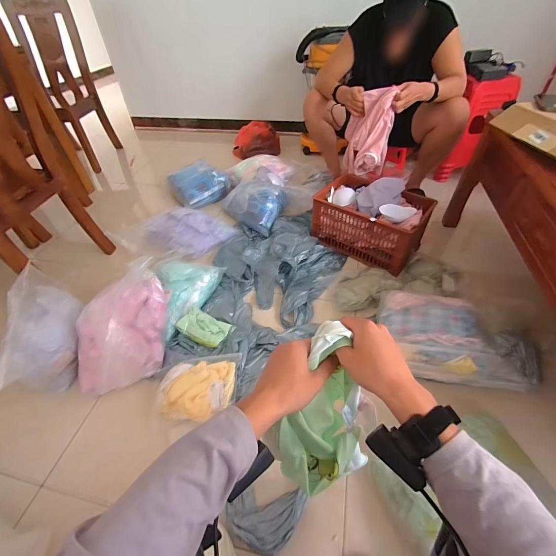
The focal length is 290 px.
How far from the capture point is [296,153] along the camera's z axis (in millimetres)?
2233

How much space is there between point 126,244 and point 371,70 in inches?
57.48

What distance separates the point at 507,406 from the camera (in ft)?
3.290

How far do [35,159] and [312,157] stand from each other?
1680mm

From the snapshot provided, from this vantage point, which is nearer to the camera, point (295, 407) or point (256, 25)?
point (295, 407)

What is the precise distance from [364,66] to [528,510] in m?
1.748

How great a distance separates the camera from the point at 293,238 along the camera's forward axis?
134.7 cm

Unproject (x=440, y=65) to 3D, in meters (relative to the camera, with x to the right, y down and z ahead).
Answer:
(0.741, -0.967, 1.337)

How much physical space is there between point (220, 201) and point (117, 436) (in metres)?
1.286

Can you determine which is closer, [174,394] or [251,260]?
[174,394]

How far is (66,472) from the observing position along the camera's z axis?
81.6cm

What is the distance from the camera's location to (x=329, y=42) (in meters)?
1.795

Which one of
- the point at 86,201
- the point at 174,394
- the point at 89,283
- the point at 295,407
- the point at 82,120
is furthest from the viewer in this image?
the point at 82,120

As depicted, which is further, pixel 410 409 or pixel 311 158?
pixel 311 158

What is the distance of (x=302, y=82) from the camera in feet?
7.668

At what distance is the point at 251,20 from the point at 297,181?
1374 millimetres

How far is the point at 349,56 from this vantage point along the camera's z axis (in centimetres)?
141.8

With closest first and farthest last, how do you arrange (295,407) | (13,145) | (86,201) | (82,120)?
(295,407) < (13,145) < (86,201) < (82,120)

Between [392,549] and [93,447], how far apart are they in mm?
834

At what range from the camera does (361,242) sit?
1.318 meters

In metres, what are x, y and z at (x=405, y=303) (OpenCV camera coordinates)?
(0.459, 0.090, 1.054)

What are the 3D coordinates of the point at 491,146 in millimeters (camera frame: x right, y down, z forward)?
(875, -539, 1204)

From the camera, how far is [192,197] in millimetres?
1640
